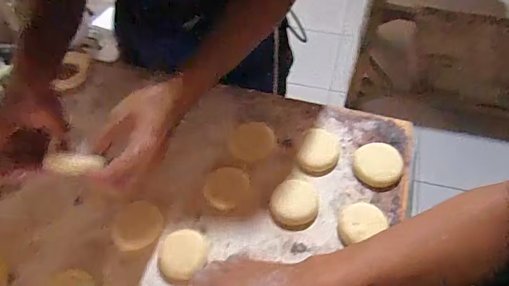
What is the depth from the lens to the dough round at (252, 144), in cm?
54.9
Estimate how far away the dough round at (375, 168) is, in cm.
51.9
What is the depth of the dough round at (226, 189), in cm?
52.1
